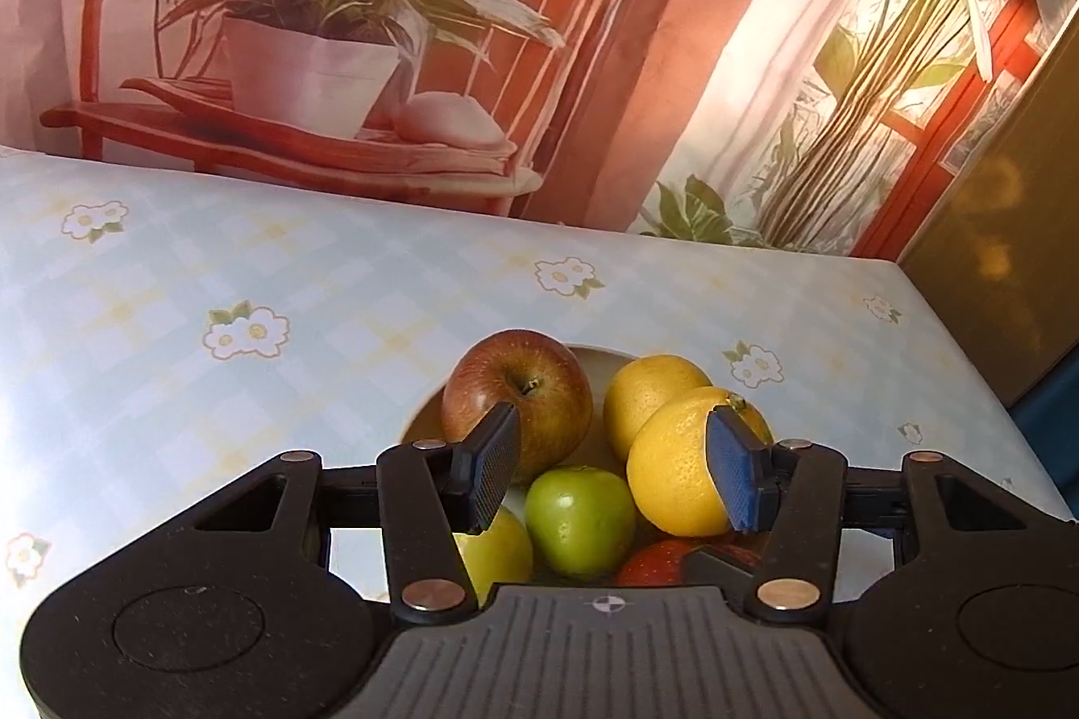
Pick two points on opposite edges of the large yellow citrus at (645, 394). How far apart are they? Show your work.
True size ≈ 5.0 cm
Edge pixels: (605, 431), (685, 358)
Size in pixels = √((685 − 605)² + (431 − 358)²) = 108 px
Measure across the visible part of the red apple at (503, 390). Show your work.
True size ≈ 5.9 cm
Edge pixels: (457, 362), (582, 440)
Size in pixels = √((582 − 457)² + (440 − 362)²) = 147 px
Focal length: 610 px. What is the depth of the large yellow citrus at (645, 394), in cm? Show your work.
Distance from the camera = focal length × true size / size in pixels = 610 × 5.0 / 108 = 28.2 cm
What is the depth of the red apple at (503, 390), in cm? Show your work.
Distance from the camera = focal length × true size / size in pixels = 610 × 5.9 / 147 = 24.5 cm
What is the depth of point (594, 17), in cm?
42.2
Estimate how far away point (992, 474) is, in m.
0.393
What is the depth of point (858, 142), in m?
0.581
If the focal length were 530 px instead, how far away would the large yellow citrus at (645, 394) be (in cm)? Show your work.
Distance from the camera = focal length × true size / size in pixels = 530 × 5.0 / 108 = 24.5 cm
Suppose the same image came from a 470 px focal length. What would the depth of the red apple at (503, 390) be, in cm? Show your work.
Distance from the camera = focal length × true size / size in pixels = 470 × 5.9 / 147 = 18.9 cm
